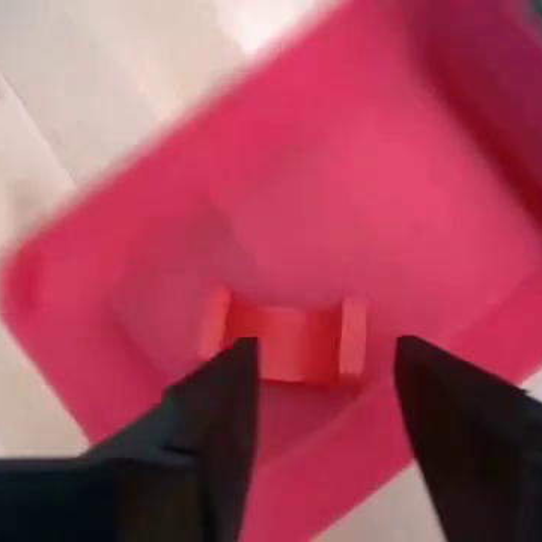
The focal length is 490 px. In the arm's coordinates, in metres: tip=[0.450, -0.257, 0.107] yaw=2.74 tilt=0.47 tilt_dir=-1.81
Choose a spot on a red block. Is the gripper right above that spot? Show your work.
Red block: pixel (285, 342)
Spot straight below the gripper: (328, 343)
Gap right in the image ≈ -0.017 m
Gap up in the image ≈ 0.000 m
Image right, in the arm's axes = (cos(yaw), sin(yaw)) = (cos(2.74), sin(2.74)) = (-0.920, 0.391)
Image up, in the arm's axes = (-sin(yaw), cos(yaw)) = (-0.391, -0.920)
Move = gap right · image right + gap up · image up = -0.017 · (-0.920, 0.391) + 0.000 · (-0.391, -0.920) = (0.016, -0.007) m
Goal = tip + move = (0.450, -0.257) + (0.016, -0.007) = (0.466, -0.264) m
Length of the move = √(0.016² + (-0.007)²) = 0.017 m
Lined up (within 0.02 m)? 0.017 < 0.02, so yes
